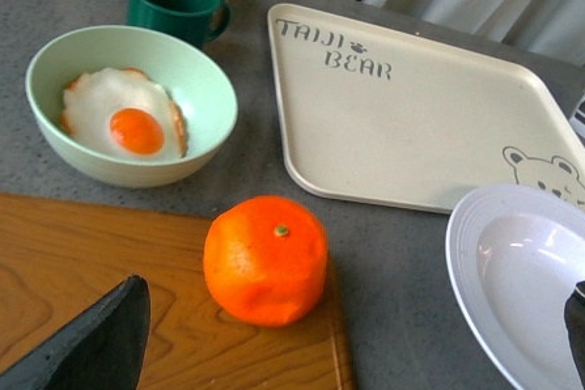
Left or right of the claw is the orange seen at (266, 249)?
left
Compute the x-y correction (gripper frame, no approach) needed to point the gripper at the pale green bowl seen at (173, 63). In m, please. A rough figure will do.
left: 0.11 m, down: 0.05 m
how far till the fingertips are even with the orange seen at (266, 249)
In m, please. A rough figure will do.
approx. 0.14 m
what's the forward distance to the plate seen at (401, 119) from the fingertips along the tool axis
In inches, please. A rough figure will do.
approx. 16 in
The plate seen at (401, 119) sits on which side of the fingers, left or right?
right
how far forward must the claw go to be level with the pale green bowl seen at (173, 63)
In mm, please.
approx. 307 mm
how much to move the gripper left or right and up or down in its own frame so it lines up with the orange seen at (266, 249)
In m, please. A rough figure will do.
left: 0.03 m, down: 0.10 m
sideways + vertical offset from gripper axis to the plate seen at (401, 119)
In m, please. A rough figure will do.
right: 0.08 m, down: 0.13 m
